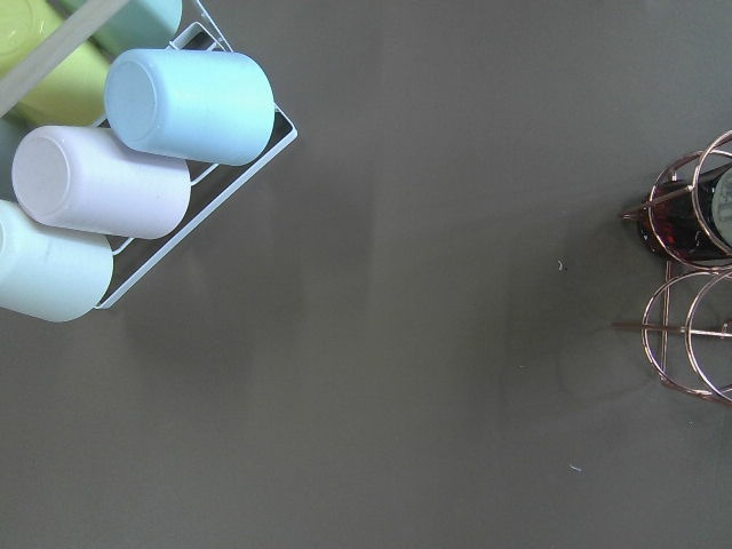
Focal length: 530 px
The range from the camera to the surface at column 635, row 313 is 17 inches.
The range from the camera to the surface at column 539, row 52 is 17 inches.
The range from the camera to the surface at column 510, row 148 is 17 inches.
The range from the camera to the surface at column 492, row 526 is 17 inches.
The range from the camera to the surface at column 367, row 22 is 18 inches.
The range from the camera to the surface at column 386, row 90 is 18 inches.
